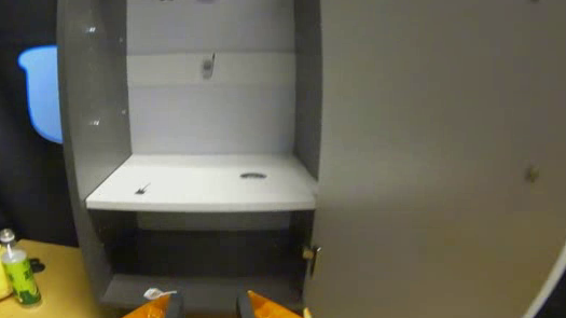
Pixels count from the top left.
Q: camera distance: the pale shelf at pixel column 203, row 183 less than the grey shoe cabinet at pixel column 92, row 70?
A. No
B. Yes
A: A
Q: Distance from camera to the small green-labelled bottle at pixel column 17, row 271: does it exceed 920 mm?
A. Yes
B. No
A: B
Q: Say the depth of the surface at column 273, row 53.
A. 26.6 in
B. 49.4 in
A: A
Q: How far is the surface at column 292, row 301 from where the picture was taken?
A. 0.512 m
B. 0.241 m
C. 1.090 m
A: A
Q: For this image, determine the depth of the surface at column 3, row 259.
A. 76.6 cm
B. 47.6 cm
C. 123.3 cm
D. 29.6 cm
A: B
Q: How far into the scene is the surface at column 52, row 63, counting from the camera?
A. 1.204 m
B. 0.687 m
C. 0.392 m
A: B
